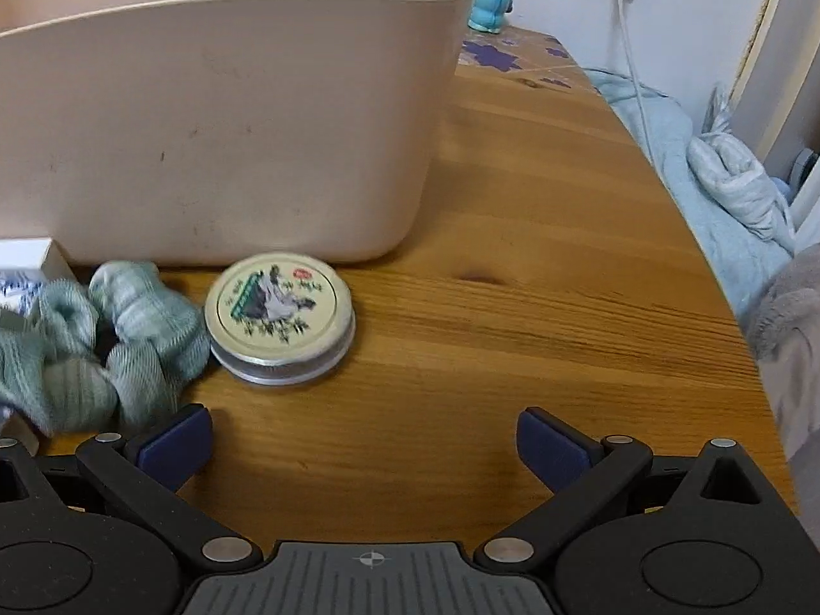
Check whether the width of the round tin is under 0.1 m.
yes
Report the depth value at the round tin.
Looks like 0.161 m.
